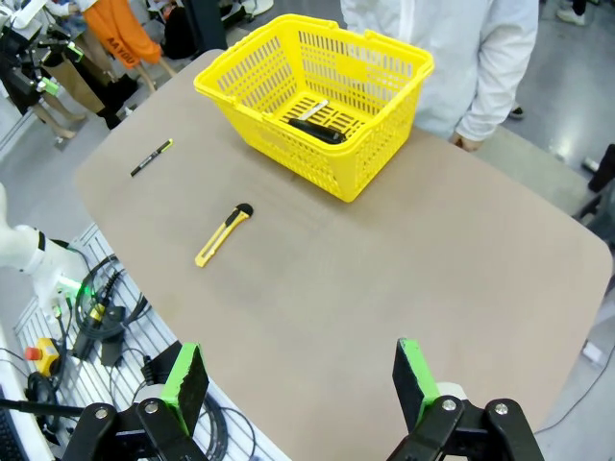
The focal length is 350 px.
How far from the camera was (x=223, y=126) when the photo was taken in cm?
76.2

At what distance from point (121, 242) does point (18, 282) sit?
214.4 cm

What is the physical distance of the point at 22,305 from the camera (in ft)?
5.948

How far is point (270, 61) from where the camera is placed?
25.46 inches

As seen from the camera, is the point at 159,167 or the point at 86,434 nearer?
the point at 86,434

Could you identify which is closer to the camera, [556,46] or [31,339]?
[31,339]

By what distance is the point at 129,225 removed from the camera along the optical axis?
69.2cm

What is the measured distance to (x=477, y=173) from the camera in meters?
0.574

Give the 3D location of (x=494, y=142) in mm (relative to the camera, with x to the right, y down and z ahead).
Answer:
(1034, -532, 1694)

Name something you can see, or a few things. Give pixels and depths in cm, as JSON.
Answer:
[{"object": "slim marker", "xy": [312, 109], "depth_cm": 70.4}]

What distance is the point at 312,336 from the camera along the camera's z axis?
1.677ft

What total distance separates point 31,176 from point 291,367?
3.398 meters

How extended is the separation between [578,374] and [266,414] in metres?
1.364

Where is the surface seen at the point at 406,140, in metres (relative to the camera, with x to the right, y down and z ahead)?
(0.191, -0.188, 0.634)

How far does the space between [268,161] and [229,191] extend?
0.322 feet

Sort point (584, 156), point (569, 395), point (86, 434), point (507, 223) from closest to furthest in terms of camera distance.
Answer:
point (86, 434), point (507, 223), point (569, 395), point (584, 156)

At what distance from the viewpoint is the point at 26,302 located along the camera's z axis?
5.961 feet

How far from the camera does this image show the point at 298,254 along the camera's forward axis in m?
0.578
